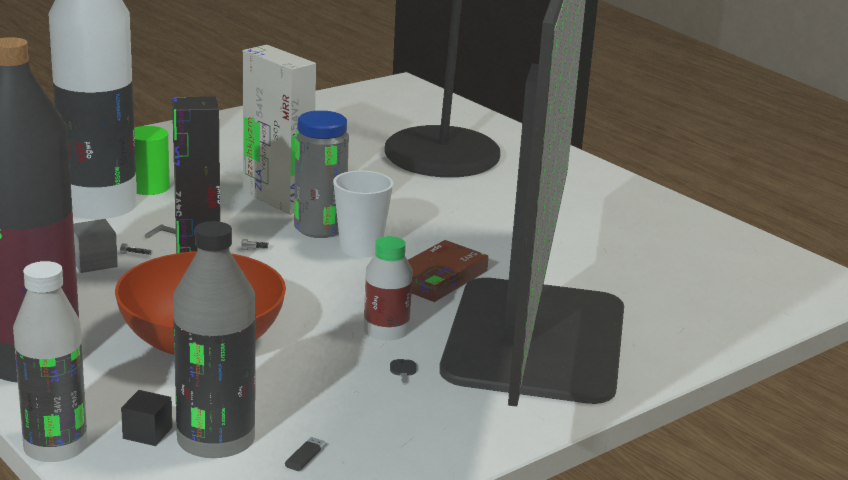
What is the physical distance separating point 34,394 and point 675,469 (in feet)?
6.263

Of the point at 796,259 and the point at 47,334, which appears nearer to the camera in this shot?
the point at 47,334

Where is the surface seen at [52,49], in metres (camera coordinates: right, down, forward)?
(-0.414, -0.212, 1.533)

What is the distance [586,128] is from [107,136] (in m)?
3.193

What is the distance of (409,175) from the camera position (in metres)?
1.767

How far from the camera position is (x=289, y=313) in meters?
1.415

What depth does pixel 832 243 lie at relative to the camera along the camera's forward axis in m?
3.869

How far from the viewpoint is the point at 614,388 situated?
1295 mm

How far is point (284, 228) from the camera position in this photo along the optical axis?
1602mm

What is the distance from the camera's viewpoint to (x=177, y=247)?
4.745ft

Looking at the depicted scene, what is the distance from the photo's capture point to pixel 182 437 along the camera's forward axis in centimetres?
117.9

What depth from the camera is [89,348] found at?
133.0cm

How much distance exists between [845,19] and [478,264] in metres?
3.831

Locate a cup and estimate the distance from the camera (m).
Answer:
(361, 210), 1.510 m

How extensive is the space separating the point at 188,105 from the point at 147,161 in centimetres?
27.3

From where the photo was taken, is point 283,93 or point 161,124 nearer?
point 283,93

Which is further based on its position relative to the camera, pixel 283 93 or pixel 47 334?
pixel 283 93

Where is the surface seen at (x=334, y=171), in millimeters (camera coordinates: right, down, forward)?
(-100, -77, 1546)
